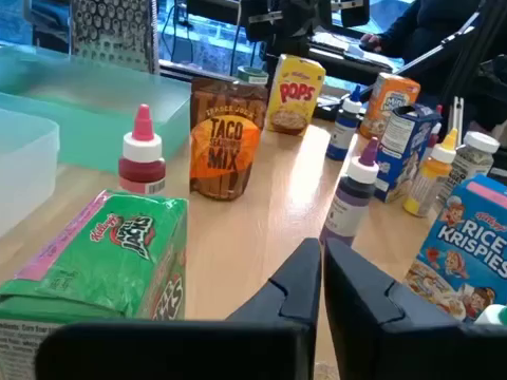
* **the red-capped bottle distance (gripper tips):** 0.190 meters
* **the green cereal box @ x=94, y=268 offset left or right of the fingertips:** left 0.073 meters
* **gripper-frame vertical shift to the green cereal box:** down 0.005 meters
